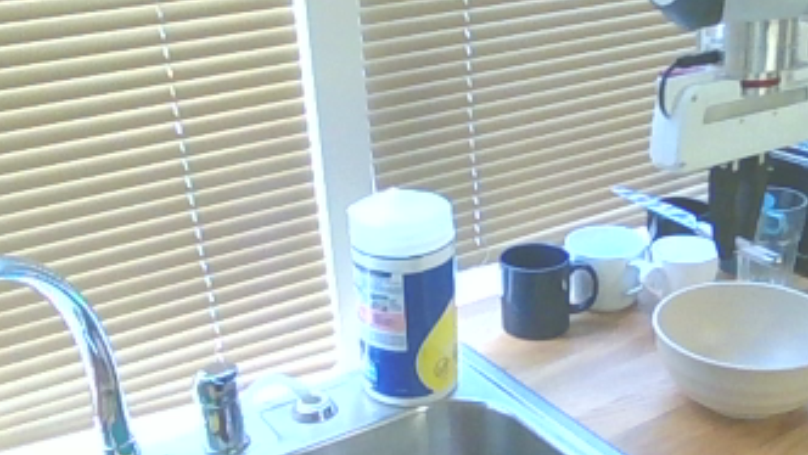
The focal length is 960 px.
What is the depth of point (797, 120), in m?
0.882
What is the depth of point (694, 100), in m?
0.804
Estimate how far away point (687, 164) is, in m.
0.821
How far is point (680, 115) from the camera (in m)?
0.801
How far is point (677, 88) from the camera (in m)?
0.805
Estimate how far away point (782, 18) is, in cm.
72.8
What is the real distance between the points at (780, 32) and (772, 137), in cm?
10.6
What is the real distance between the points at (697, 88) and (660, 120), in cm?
3.9
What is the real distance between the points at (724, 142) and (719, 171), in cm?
3.9
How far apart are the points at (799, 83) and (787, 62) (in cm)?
6.8
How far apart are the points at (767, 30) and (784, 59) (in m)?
0.032
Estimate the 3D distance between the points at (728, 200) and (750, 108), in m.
0.085
